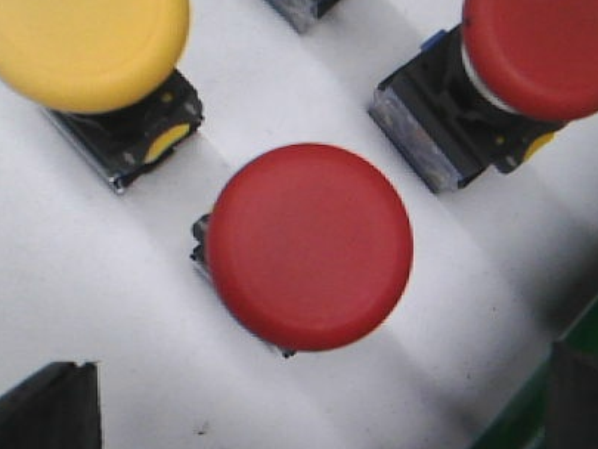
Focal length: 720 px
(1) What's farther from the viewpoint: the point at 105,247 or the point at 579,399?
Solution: The point at 105,247 is further.
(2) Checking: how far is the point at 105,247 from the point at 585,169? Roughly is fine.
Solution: Roughly 15 cm.
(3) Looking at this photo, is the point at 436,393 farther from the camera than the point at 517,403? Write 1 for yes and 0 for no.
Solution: 1
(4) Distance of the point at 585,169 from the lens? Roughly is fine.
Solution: Maybe 22 cm.
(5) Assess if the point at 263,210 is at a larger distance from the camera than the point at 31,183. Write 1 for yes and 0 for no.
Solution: 0
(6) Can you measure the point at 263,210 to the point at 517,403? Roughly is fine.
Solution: Best guess: 7 cm.
